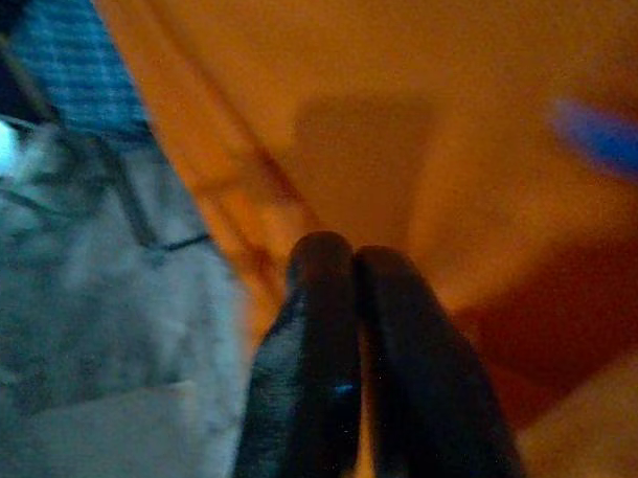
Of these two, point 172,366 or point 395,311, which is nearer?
point 395,311

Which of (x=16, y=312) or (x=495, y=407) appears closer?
(x=495, y=407)

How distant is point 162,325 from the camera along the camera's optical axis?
92.4cm

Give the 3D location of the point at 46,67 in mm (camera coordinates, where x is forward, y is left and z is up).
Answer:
(361, 236, 148)

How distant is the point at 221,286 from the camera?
99.2cm

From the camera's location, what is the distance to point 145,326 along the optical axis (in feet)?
3.032

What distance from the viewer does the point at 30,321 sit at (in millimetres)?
946

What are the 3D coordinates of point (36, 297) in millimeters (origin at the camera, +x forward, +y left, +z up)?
(990, 667, -138)

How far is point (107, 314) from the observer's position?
3.115ft

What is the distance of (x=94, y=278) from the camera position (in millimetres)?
1024

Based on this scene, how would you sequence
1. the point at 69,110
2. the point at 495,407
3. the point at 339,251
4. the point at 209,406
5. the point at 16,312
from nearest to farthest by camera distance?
1. the point at 495,407
2. the point at 339,251
3. the point at 69,110
4. the point at 209,406
5. the point at 16,312

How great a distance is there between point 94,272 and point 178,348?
1.102ft

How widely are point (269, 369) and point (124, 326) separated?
978mm

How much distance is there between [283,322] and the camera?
2.64 inches

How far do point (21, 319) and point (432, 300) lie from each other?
1.133 m

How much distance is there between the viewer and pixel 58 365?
879 millimetres

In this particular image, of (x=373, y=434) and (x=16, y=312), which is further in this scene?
(x=16, y=312)

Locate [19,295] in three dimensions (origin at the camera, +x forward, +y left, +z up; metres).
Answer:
(0.996, 0.711, -0.134)

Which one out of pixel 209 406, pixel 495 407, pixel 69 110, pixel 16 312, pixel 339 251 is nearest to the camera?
pixel 495 407

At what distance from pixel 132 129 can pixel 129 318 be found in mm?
635

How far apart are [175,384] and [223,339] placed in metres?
0.126

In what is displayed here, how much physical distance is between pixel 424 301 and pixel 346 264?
17mm

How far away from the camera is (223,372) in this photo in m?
0.842
